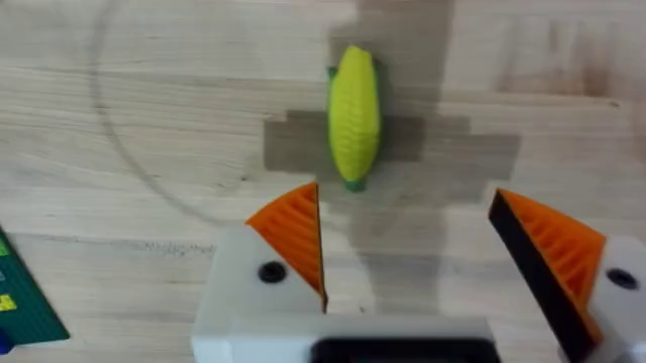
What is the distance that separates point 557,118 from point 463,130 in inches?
2.52

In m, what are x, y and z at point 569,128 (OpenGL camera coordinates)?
(0.176, 0.040, -0.259)

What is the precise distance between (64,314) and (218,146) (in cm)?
24.2

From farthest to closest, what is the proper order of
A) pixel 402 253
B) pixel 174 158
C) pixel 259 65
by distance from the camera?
pixel 402 253, pixel 174 158, pixel 259 65

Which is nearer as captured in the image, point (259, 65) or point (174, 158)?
point (259, 65)

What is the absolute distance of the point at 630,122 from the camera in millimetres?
255

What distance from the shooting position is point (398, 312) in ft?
1.11

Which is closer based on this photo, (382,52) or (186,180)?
(382,52)

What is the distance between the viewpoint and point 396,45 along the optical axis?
0.24 meters

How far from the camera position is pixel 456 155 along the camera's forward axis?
10.63 inches

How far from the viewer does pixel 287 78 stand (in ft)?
0.82

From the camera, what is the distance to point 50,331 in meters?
0.36

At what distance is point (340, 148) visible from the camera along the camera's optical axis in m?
0.24

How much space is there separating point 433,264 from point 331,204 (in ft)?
0.34

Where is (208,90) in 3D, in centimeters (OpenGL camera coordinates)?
(-7.8, 6.6, -25.5)

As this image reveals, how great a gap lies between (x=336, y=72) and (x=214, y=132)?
9.9 cm

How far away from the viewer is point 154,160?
0.28 m

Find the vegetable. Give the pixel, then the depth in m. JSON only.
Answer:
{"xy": [353, 113], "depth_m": 0.229}
